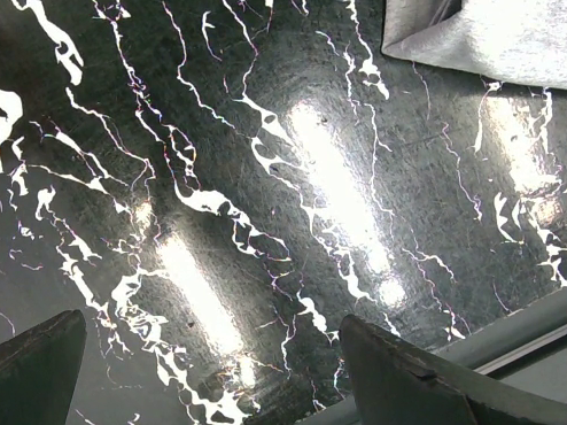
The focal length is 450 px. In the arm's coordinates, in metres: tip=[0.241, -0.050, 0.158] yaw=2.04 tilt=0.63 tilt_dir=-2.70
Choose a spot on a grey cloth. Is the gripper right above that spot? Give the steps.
Grey cloth: pixel (519, 35)
Where the gripper would land: (211, 243)
Offset right in the image ≈ 0.175 m
Offset up in the image ≈ 0.126 m
Image right, in the arm's axes = (cos(yaw), sin(yaw)) = (cos(2.04), sin(2.04)) = (-0.452, 0.892)
Image up, in the arm's axes = (-sin(yaw), cos(yaw)) = (-0.892, -0.452)
Move = offset right * image right + offset up * image up = 0.175 * (-0.452, 0.892) + 0.126 * (-0.892, -0.452) = (-0.191, 0.099) m
Target = tip + move = (0.241, -0.050) + (-0.191, 0.099) = (0.050, 0.049) m
Length of the move = sqrt((-0.191)^2 + 0.099^2) = 0.215 m
Lined up (within 0.02 m)? 0.215 >= 0.02, so no
